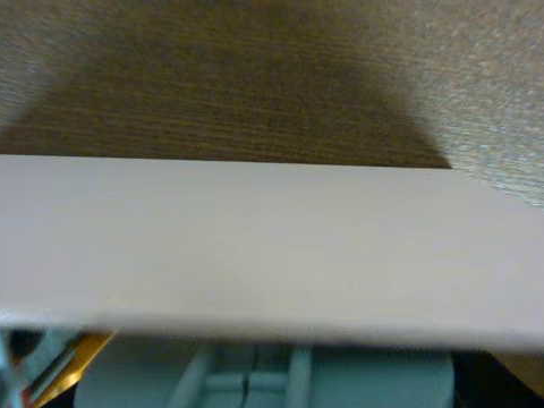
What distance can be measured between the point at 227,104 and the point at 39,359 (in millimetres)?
97

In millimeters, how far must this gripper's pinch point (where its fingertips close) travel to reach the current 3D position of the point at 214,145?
76

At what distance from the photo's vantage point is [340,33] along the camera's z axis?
12.6 centimetres

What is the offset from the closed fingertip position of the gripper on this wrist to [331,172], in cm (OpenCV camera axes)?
(1.8, -4.6, 3.5)

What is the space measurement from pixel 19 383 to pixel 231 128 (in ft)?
0.32

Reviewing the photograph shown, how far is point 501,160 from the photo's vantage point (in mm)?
135

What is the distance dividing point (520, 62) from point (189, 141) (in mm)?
122

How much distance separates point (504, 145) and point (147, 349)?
0.448 feet

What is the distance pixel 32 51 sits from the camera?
134mm

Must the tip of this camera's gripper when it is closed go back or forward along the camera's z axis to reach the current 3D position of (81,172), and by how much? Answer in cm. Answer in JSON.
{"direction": "forward", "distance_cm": 2.9}

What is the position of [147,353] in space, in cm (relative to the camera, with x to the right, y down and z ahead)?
(-2.3, 2.8, 7.0)

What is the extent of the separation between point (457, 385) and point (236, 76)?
113 millimetres

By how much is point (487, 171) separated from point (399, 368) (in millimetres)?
104

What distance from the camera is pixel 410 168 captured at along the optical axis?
0.14 meters

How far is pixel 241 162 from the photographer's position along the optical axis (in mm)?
139

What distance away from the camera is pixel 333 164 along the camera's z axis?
139 mm

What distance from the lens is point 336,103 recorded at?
13.2cm

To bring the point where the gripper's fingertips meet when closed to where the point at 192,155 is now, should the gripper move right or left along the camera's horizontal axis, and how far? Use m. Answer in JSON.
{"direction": "left", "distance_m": 0.033}

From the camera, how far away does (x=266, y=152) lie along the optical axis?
0.14 m

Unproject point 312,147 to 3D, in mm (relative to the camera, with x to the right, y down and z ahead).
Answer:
(15, -21, 138)

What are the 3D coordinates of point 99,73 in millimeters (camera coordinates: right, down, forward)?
(-62, -47, 134)

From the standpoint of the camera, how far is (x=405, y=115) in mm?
132
